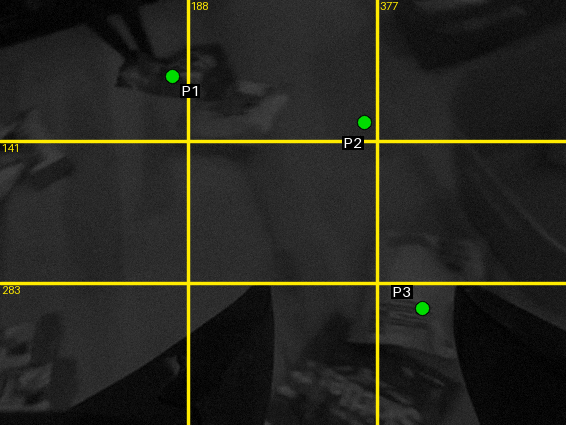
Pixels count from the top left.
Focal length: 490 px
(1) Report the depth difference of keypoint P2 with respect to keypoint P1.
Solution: 2.4 in
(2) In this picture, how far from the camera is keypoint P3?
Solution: 10.2 in
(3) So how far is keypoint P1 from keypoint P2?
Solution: 5.6 in
